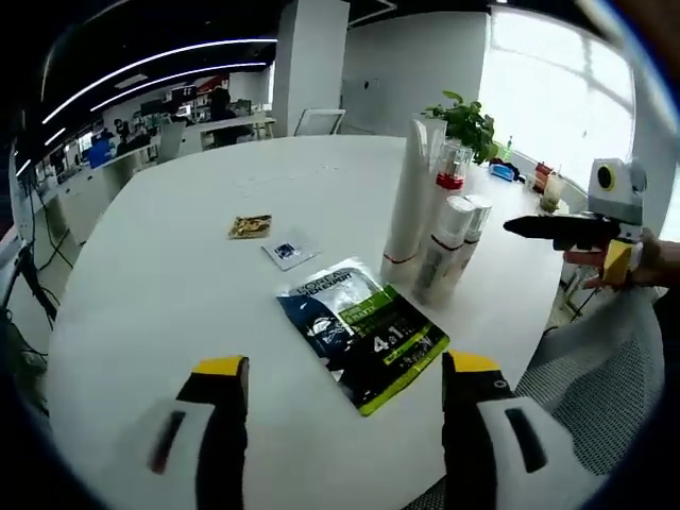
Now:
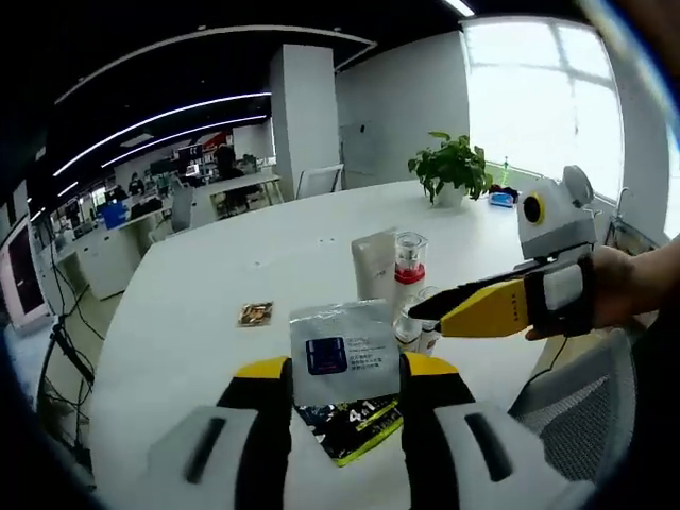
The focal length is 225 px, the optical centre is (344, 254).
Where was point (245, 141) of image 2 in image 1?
[241, 87]
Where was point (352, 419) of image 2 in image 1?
[377, 348]
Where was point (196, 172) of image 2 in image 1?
[187, 113]
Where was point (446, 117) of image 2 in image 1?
[456, 87]
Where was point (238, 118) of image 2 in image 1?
[237, 63]
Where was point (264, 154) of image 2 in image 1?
[258, 101]
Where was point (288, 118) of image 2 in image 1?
[292, 64]
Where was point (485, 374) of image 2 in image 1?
[507, 314]
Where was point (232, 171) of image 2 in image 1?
[225, 113]
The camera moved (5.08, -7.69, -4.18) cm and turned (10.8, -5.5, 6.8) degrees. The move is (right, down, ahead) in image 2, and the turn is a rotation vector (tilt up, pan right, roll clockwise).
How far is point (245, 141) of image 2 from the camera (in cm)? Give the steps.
Same point in image 1: (241, 87)
Lens distortion: too large to triangulate
Depth by eye ≈ 500.2 cm
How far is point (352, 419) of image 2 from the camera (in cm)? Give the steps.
Same point in image 1: (377, 348)
Lens distortion: too large to triangulate
Depth by eye ≈ 21.2 cm
